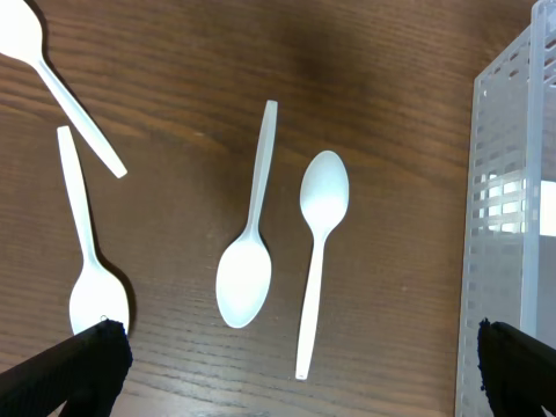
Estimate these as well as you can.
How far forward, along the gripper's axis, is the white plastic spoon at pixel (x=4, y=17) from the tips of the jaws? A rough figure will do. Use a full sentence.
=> Depth-wise, along the approach, the white plastic spoon at pixel (x=4, y=17) lies in front of the fingers by 0.23m.
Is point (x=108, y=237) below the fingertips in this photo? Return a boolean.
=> False.
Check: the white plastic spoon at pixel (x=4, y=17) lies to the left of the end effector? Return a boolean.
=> true
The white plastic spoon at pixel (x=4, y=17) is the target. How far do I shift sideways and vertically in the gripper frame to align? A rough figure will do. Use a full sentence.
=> To line the gripper up with the white plastic spoon at pixel (x=4, y=17) in its own frame, it should move 0.21m left and 0.08m up.
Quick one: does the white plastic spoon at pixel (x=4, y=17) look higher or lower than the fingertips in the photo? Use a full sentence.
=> The white plastic spoon at pixel (x=4, y=17) is higher in the photo.
